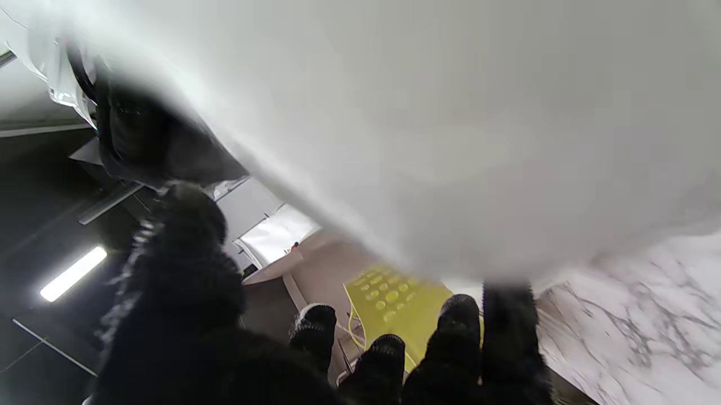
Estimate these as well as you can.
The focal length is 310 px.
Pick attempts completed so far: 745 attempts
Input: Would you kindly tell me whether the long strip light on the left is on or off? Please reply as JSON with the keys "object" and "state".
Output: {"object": "strip light", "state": "on"}
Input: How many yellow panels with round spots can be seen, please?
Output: Just one.
Input: The point seen at [395, 300] closer than 0.5 feet to the lens? Write 1 for yes and 0 for no.
Output: 0
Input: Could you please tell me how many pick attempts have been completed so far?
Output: 745 attempts
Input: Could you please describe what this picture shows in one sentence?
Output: A tilted, close-up indoor view shows a large, blurred white object at the top, dark fuzzy finger-like shapes along the bottom, a yellow panel with round spots behind them, and a white marble-patterned surface on the right.
